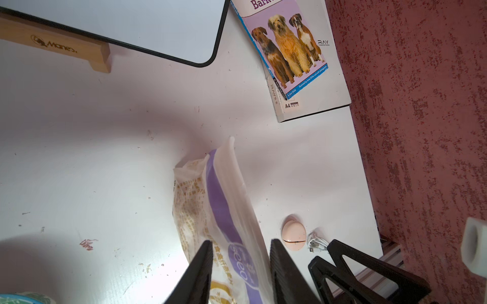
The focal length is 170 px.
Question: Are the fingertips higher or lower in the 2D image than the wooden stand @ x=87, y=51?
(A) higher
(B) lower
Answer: (B) lower

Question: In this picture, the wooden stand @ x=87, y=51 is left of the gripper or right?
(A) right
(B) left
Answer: (B) left

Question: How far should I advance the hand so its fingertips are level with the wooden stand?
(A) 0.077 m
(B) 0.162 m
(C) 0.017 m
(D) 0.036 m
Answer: (B) 0.162 m

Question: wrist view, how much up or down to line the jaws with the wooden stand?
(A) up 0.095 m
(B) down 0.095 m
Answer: (A) up 0.095 m

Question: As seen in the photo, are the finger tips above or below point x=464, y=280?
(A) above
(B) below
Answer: (A) above

